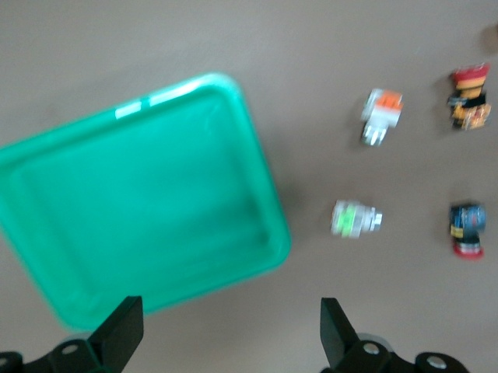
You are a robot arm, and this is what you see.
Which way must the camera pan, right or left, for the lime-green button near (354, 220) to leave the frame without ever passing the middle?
left
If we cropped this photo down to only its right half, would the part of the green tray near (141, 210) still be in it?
no
